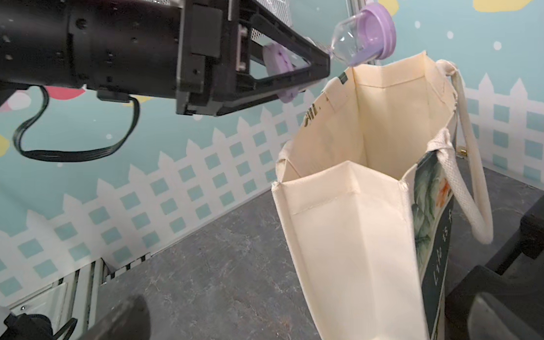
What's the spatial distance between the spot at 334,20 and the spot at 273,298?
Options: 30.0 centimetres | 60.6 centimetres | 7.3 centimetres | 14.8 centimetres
60.6 centimetres
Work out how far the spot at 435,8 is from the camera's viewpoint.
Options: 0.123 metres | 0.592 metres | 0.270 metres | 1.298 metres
0.592 metres
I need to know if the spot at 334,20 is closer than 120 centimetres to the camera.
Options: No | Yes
Yes
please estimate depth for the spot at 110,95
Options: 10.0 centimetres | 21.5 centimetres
21.5 centimetres
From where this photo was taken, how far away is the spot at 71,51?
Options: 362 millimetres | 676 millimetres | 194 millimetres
194 millimetres
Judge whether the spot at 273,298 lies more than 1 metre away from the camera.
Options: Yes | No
No
